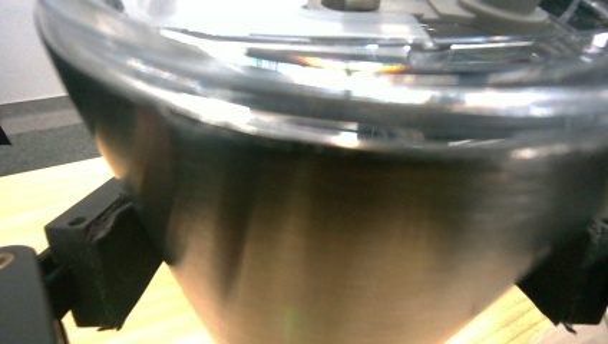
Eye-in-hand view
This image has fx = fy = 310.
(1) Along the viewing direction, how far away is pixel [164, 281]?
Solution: The range from the camera to pixel [164, 281] is 29.3 centimeters.
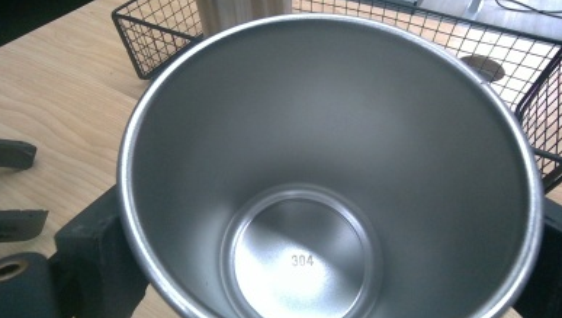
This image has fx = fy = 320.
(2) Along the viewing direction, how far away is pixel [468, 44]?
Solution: The range from the camera to pixel [468, 44] is 38.0 centimeters.
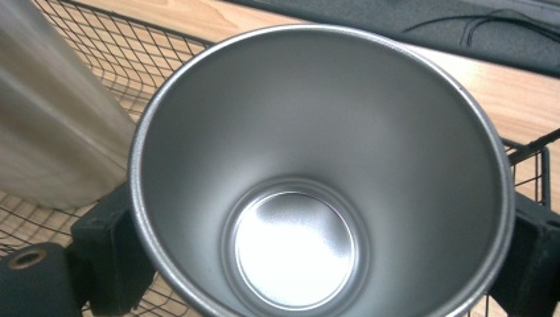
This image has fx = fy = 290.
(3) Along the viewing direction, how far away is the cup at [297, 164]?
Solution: The range from the camera to the cup at [297, 164] is 11.6 centimeters.
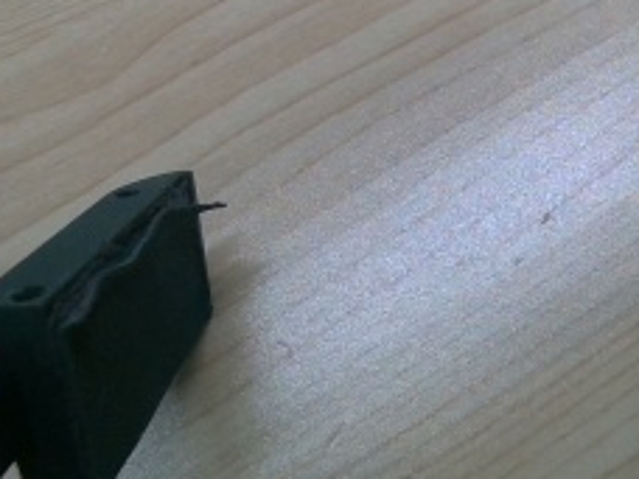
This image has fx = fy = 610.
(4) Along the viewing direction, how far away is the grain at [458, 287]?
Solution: The range from the camera to the grain at [458, 287] is 10.3 centimeters.
